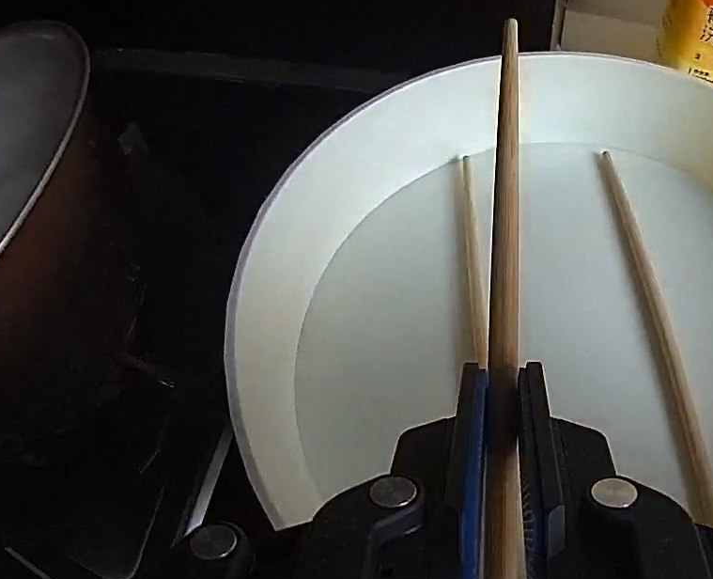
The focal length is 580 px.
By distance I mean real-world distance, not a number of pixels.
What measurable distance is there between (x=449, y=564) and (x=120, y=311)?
185 mm

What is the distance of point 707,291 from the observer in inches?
9.38

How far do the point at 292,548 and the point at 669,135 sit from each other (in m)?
0.285

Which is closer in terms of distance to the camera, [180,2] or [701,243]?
[701,243]

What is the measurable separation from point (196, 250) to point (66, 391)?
0.362ft

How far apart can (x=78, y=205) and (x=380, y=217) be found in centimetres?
15.3

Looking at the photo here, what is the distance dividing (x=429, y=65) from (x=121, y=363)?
0.865ft

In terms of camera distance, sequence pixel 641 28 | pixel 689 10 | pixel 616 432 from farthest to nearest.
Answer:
1. pixel 641 28
2. pixel 689 10
3. pixel 616 432

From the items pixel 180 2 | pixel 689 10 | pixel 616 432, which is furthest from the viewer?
pixel 180 2

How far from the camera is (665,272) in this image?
0.247m

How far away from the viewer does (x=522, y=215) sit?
0.910ft

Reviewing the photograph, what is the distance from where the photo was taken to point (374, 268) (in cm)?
27.4

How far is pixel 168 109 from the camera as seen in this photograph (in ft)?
1.349

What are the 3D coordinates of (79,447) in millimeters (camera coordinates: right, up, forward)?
(-126, -70, 230)

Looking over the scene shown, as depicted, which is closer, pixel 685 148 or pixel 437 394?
pixel 437 394

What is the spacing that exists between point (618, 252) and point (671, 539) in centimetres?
22.1

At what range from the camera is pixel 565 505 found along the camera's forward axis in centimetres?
7.3

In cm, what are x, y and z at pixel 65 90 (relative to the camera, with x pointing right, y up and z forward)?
(-14.3, 8.6, 23.7)

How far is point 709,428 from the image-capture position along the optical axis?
205 millimetres

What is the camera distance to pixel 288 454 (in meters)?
0.219

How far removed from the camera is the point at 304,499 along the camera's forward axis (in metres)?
0.199

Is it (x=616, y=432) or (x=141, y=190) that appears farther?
(x=141, y=190)

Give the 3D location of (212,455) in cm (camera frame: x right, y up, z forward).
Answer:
(-7.0, -7.8, 26.0)
